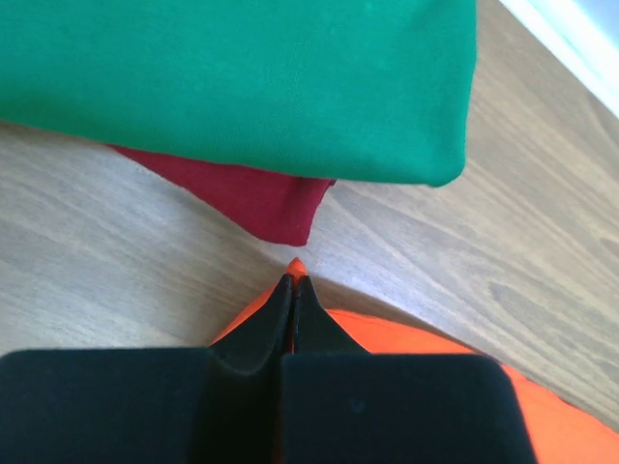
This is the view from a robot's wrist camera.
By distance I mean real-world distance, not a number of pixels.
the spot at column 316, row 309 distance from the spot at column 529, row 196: 0.192 m
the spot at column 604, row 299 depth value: 0.260 m
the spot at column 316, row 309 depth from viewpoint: 0.105 m
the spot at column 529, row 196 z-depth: 0.234 m
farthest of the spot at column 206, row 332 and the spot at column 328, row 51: The spot at column 206, row 332
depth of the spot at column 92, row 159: 0.172 m
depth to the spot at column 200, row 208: 0.186 m
